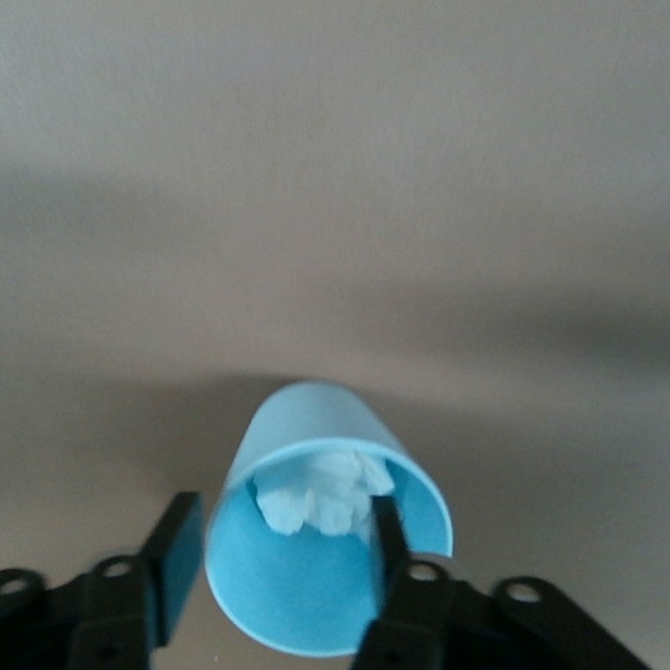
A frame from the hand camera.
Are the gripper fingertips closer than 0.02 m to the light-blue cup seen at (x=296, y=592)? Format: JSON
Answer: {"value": false}
